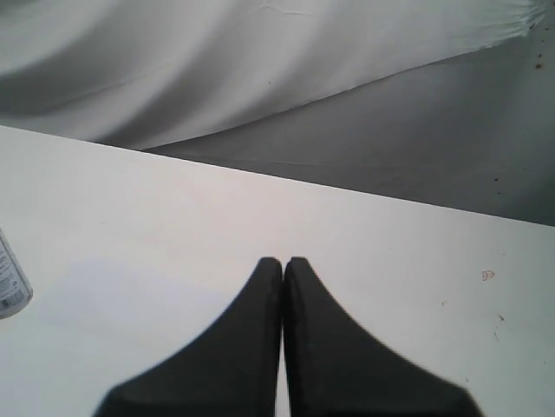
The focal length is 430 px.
Looking through the camera, the spot at x=390, y=13 is about 803 millimetres away.
The spot at x=30, y=170 has a depth from the camera of 835 millimetres.
The camera is separated from the spot at x=75, y=85 by 1119 millimetres.
